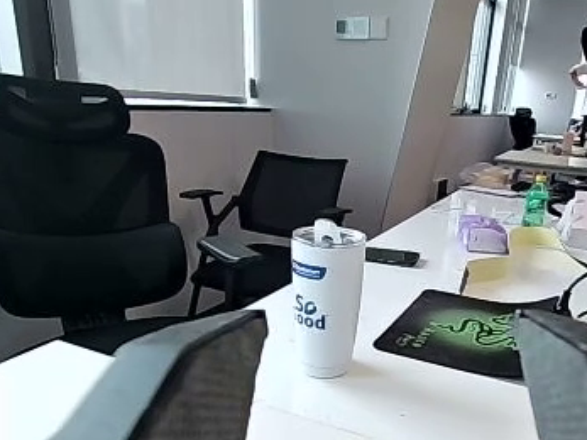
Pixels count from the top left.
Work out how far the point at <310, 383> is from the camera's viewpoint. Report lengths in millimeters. 591
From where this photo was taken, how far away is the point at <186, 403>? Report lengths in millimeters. 71
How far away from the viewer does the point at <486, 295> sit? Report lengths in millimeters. 872
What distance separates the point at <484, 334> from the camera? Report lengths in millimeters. 724
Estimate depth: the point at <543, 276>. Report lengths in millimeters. 972
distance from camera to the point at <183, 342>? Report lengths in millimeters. 78
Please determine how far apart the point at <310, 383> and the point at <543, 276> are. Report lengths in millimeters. 625
